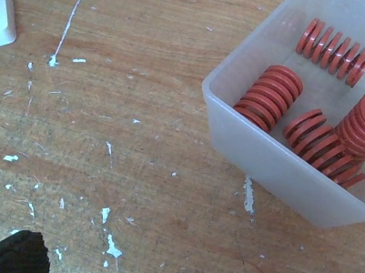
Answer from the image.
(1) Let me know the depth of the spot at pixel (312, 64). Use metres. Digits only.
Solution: 0.267
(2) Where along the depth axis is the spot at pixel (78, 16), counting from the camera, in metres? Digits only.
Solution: 0.288
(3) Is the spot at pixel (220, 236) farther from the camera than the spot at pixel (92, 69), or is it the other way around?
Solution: spot at pixel (92, 69)
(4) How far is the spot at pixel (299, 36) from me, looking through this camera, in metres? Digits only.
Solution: 0.258
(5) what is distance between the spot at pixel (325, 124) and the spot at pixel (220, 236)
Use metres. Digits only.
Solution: 0.109
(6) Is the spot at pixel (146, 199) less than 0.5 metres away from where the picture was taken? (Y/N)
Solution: Y.
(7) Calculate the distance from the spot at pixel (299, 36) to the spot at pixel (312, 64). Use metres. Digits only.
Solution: 0.024
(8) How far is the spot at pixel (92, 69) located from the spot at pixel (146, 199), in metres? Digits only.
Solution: 0.108
